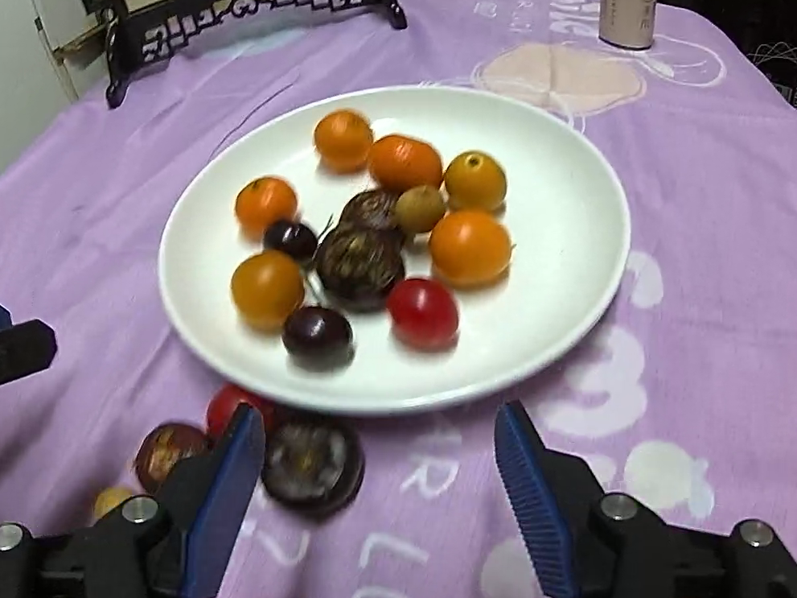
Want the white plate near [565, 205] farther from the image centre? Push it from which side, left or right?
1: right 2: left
2
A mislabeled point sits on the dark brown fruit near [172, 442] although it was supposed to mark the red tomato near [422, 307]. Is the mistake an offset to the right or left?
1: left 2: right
1
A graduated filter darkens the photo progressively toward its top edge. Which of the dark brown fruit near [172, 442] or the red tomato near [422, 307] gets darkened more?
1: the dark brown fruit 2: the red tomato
2
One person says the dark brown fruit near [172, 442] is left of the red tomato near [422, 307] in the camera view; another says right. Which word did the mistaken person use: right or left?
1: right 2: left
1
